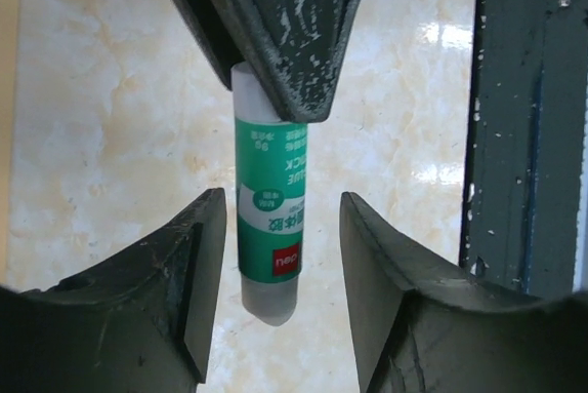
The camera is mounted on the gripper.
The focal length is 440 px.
Would you mind estimating how wide the green glue stick at <270, 139> is, in centimetres? Reply in plain English. Answer: The estimated width of the green glue stick at <270, 139> is 1.7 cm.
Estimate the camera's range to the green glue stick at <270, 139>. Use centimetres. Reply in plain English. Answer: The picture puts the green glue stick at <270, 139> at a depth of 10.4 cm.
